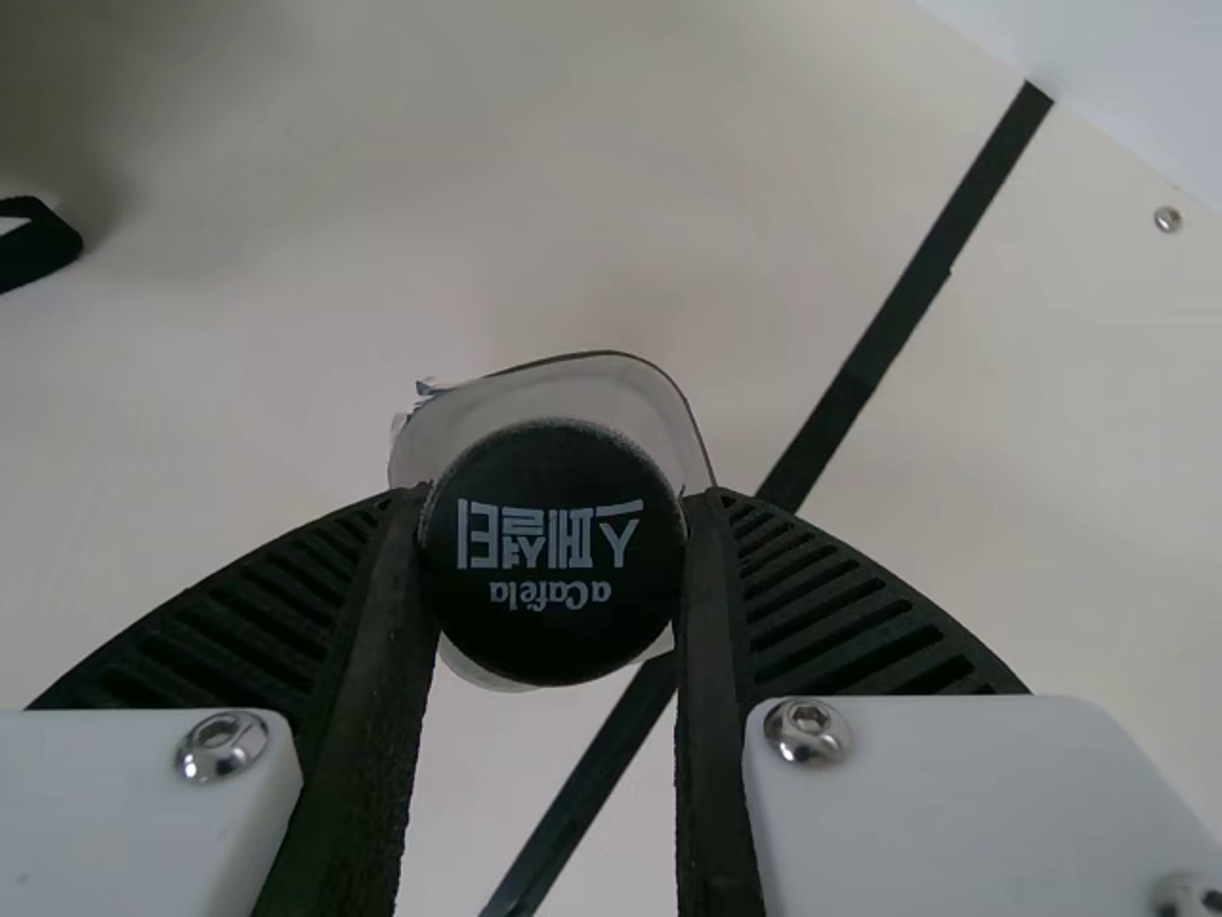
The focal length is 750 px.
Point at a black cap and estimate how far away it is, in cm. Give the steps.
Position in the image: (554, 535)
Edge pixels: (552, 421), (552, 684)
Size in the image = 684 - 421 = 263 px
Actual size ≈ 3.7 cm
Depth = focal length · actual size / size in the image = 750 · 3.7 / 263 = 10.6 cm
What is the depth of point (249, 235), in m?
0.327
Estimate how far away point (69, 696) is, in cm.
7.2
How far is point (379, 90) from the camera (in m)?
0.344
